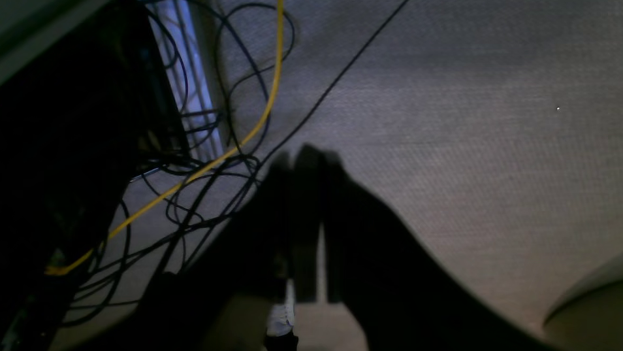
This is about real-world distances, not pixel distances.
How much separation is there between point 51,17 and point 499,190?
88.6 cm

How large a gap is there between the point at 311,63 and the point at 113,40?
30.2 cm

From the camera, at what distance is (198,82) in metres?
0.59

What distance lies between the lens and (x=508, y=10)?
59.9 cm

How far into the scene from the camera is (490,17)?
604 mm

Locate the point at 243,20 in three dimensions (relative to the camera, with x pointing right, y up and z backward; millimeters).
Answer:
(-106, 242, -577)

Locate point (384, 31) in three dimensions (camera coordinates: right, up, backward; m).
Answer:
(0.121, 0.237, -0.604)

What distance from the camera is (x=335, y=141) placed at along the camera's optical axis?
28.87 inches

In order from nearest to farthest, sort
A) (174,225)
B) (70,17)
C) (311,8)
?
(70,17), (311,8), (174,225)

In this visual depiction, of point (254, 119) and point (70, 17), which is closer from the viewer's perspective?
point (70, 17)

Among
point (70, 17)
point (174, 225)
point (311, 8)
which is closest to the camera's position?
point (70, 17)

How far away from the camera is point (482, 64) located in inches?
25.76

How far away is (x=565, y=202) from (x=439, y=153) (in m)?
0.41

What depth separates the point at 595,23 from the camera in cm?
62.2

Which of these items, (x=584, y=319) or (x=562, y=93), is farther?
(x=584, y=319)

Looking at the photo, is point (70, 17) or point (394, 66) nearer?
point (70, 17)

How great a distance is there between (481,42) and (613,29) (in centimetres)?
23.8

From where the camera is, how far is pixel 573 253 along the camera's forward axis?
1.04 meters

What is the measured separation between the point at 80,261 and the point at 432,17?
65.1cm

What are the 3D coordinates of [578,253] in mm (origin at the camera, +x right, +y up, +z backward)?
(798, -233, -1042)

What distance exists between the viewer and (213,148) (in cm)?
67.6

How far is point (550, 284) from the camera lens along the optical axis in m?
1.14

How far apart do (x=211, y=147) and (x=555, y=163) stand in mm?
761
